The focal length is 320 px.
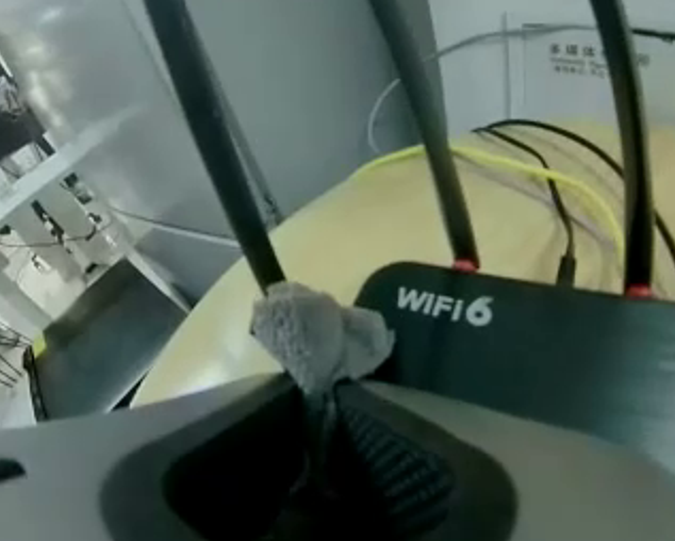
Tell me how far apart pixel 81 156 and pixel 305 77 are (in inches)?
16.19

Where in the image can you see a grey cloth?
(320, 331)

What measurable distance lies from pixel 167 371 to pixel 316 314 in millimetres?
159

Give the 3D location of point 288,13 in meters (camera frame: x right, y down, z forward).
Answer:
(-0.055, -0.294, 0.295)

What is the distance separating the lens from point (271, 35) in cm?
28.4

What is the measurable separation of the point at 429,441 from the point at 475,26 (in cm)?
41.7

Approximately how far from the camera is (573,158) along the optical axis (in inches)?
8.90

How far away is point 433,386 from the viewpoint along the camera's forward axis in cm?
11.7

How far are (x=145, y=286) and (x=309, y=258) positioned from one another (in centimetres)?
60.8

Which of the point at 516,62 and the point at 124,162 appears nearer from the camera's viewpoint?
the point at 516,62

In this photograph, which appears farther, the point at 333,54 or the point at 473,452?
the point at 333,54

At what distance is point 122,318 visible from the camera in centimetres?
63.3

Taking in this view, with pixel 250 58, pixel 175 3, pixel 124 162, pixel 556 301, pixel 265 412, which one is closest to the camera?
pixel 175 3

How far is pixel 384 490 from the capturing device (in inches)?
3.42

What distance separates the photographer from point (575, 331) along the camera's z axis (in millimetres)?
108

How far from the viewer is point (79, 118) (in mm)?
326

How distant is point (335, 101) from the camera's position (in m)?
0.40

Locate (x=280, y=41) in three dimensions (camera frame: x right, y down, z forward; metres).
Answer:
(-0.064, -0.254, 0.298)

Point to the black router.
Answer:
[646,363]
